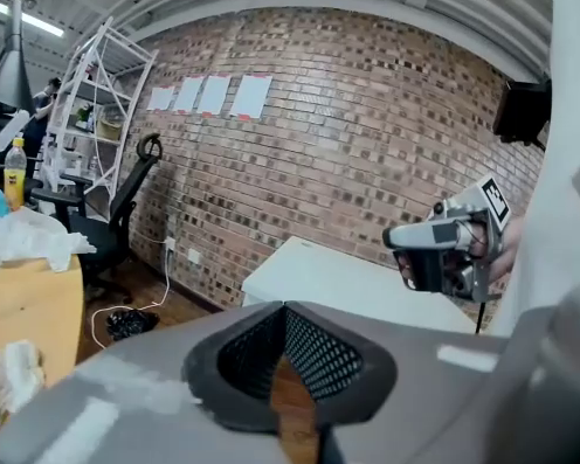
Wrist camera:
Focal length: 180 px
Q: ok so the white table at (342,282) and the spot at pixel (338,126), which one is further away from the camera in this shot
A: The spot at pixel (338,126).
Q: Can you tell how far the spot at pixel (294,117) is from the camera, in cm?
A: Depth: 87.8 cm.
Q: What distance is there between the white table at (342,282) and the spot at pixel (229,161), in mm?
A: The distance is about 907 mm.
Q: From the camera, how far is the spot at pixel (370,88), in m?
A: Estimated at 0.767 m.
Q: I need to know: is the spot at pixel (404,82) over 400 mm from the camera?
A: yes
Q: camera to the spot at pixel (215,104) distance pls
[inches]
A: Maybe 37.4 in.
